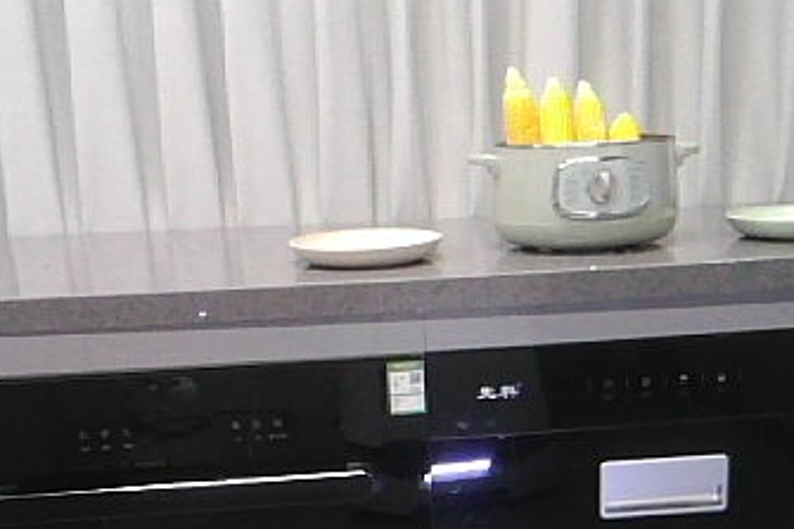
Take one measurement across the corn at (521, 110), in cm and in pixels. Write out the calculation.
True size ≈ 9.0 cm
Edges: (521, 72), (521, 143)
Size in pixels = 143 - 72 = 71 px
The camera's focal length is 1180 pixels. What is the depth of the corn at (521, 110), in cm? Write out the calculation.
Distance = focal length · true size / size in pixels = 1180 · 9.0 / 71 = 149.6 cm
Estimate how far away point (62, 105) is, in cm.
189.2
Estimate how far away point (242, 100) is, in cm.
187.4
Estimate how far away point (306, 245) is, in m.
1.502
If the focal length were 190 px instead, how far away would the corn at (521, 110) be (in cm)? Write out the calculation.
Distance = focal length · true size / size in pixels = 190 · 9.0 / 71 = 24.1 cm
